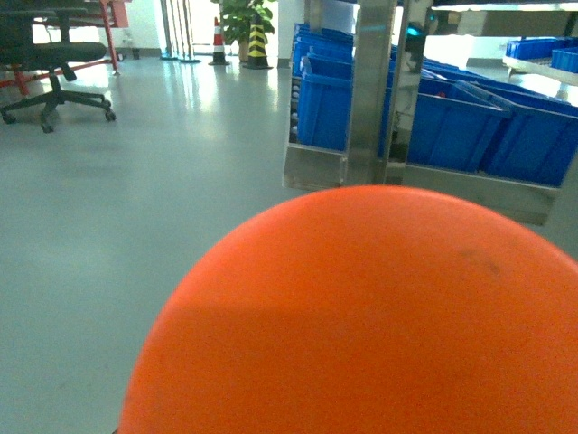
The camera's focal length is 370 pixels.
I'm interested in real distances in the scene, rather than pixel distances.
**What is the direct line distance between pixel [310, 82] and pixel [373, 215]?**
Approx. 30.2 inches

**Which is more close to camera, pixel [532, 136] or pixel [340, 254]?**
Pixel [340, 254]

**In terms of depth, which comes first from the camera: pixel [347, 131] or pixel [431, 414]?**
Pixel [431, 414]

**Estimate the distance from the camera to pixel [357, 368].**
Approx. 2.7 inches

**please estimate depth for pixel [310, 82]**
Approx. 31.2 inches

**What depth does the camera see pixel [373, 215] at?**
Approx. 3.5 inches

